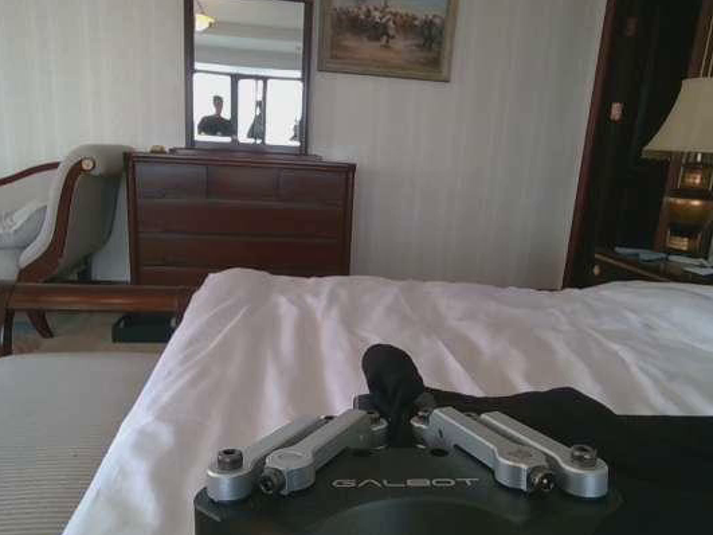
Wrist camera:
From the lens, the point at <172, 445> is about 0.575 m away.
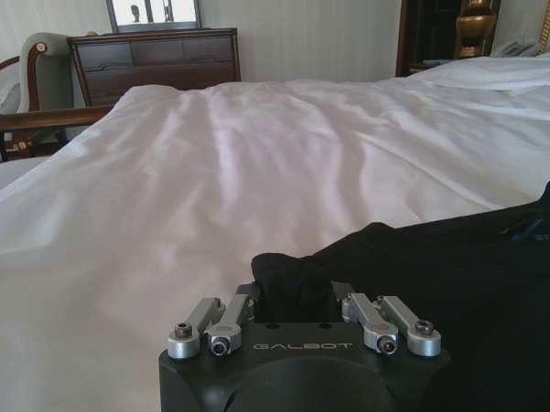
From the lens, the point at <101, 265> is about 0.255 m away.
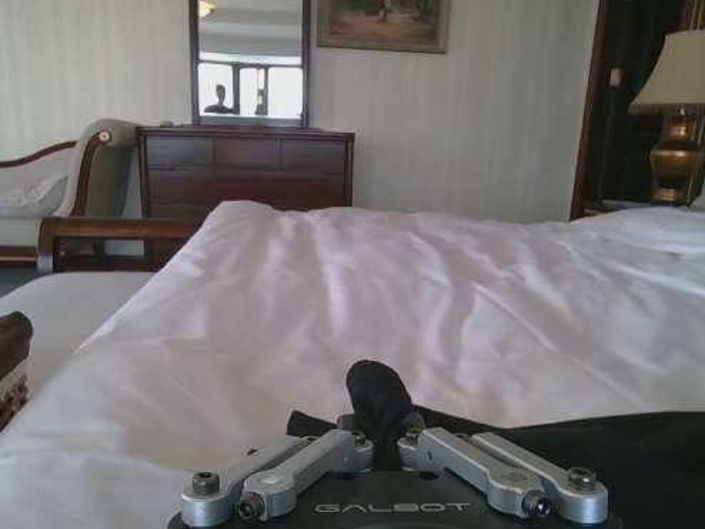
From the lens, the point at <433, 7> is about 3.475 m away.
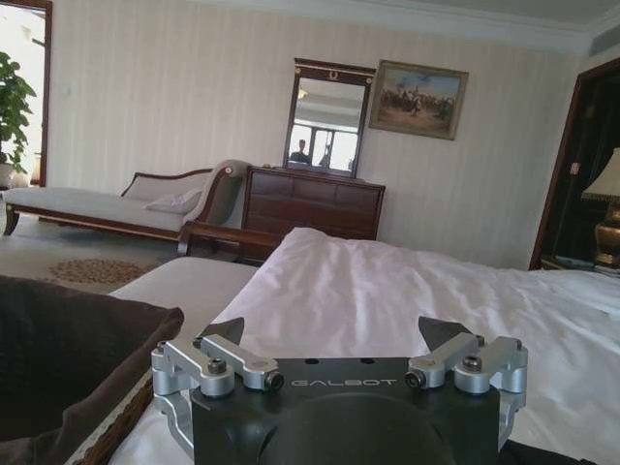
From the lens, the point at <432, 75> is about 3.428 m away.
